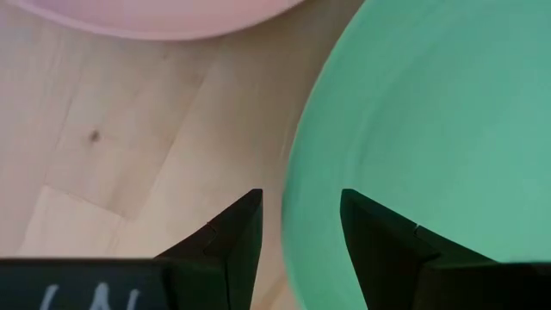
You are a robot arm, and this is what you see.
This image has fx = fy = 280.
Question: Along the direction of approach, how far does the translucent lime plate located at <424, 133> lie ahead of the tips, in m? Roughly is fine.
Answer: The translucent lime plate located at <424, 133>: 0.03 m.

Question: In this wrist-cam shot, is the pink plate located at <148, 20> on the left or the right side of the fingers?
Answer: Should be left.

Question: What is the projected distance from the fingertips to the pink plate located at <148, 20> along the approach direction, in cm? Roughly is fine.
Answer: Estimated 3 cm.

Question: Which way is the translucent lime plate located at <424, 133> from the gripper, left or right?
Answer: Right.

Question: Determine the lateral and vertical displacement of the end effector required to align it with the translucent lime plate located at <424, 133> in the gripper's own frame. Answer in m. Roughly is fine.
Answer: You'd move 0.06 m right and 0.02 m up.

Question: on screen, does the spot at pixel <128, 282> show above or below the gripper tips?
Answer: In the camera image, the spot at pixel <128, 282> is below the gripper tips.

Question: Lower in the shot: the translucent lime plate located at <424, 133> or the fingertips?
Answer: The fingertips are lower in the shot.

